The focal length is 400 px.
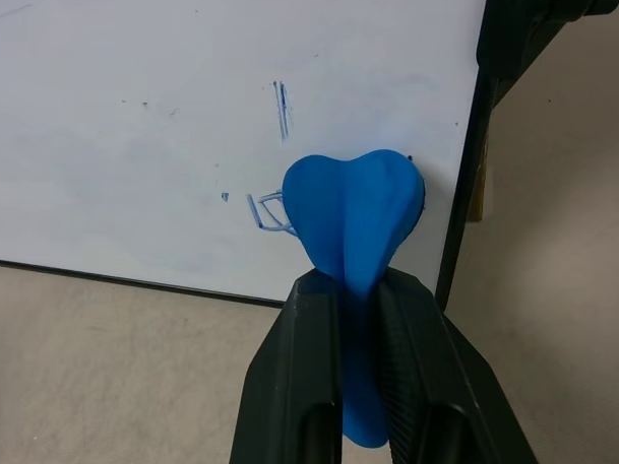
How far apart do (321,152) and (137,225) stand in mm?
81

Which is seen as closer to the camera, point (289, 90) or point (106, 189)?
point (289, 90)

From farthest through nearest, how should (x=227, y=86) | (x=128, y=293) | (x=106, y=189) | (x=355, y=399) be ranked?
(x=128, y=293) → (x=106, y=189) → (x=227, y=86) → (x=355, y=399)

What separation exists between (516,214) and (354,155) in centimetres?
9.1

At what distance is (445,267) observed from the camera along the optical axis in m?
0.131

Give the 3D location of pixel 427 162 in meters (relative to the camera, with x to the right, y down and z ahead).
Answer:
(0.032, -0.019, 0.109)

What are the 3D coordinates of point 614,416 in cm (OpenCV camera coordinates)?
(10.0, 6.1, 13.0)

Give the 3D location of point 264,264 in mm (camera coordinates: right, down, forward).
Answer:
(-17, 12, 151)

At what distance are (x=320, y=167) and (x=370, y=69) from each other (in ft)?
0.087

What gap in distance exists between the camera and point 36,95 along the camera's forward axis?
122 millimetres

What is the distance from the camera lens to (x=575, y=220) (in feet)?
0.529

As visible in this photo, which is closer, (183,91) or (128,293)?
(183,91)

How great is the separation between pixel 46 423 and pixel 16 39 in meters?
0.137

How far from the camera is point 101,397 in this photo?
0.155 meters

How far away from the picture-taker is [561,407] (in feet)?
0.438

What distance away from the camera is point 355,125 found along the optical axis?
107 mm

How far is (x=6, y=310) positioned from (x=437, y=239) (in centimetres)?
18.7

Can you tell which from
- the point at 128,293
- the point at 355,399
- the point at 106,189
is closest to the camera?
the point at 355,399

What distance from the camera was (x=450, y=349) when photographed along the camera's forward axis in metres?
0.067

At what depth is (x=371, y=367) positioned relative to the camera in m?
0.085

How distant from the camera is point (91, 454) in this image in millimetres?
145

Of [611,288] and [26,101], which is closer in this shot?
[26,101]

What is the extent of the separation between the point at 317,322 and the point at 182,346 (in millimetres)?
107
